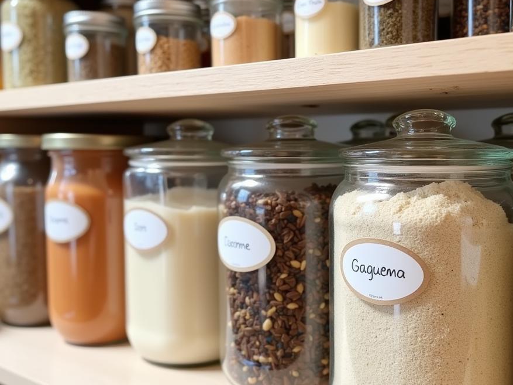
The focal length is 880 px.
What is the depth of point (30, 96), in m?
0.78
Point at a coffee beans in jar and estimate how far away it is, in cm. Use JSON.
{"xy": [278, 262], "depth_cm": 64.8}
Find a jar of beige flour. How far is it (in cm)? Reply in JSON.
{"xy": [427, 292], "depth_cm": 55.6}
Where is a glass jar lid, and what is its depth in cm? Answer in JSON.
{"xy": [429, 145], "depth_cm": 58.1}
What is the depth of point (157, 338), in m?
0.74
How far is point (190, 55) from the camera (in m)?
0.76
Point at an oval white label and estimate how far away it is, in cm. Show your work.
Pixel: (382, 271)
Edges: (341, 259), (426, 284)
Size in the image = √((426 − 341)² + (284 − 259)²) = 89 px
Actual size ≈ 5.7 cm
Distance from the camera = focal length × actual size / size in the image = 880 × 5.7 / 89 = 56.4 cm
